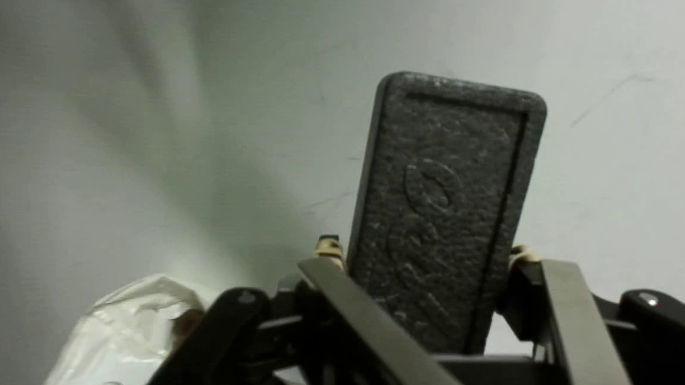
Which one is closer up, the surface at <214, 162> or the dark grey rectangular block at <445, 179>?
That's the dark grey rectangular block at <445, 179>.
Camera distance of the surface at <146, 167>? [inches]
It's about 12.5 inches away.
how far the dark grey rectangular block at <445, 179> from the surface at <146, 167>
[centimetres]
About 25.4 centimetres, straight-line.
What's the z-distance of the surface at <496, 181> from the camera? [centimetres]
Estimated at 13.3 centimetres.
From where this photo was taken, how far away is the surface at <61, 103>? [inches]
The camera is 12.5 inches from the surface at <61, 103>.
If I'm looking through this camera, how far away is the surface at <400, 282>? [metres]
Depth: 0.137 metres.
